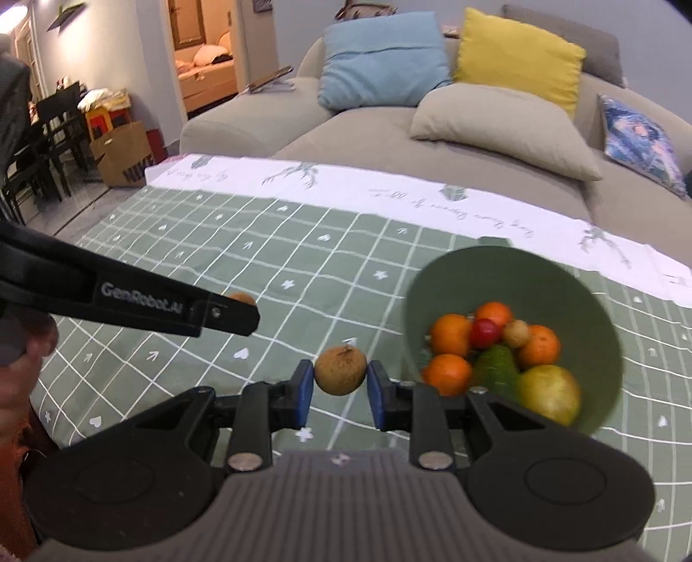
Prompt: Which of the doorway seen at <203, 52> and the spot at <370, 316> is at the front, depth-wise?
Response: The spot at <370, 316>.

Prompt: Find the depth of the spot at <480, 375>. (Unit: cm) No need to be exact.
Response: About 22 centimeters.

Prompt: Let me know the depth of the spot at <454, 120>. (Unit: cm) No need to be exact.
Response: About 60 centimeters.

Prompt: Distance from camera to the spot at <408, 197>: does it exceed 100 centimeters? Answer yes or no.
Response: No.

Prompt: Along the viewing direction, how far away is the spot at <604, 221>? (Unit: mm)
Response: About 477 millimeters.

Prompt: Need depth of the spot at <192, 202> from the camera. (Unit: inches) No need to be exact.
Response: About 21 inches.

